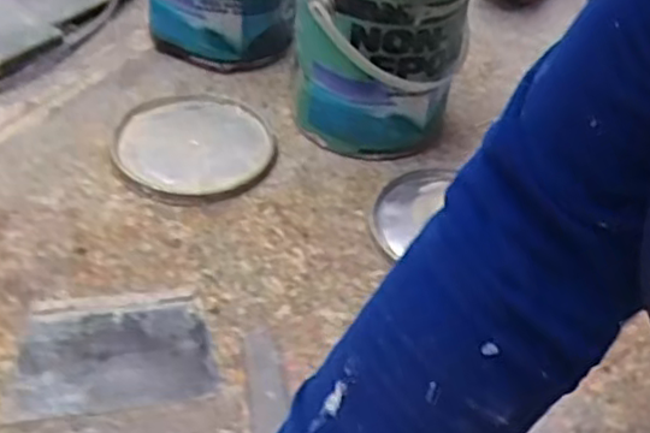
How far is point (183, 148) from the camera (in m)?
0.733
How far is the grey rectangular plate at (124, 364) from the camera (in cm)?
55.8
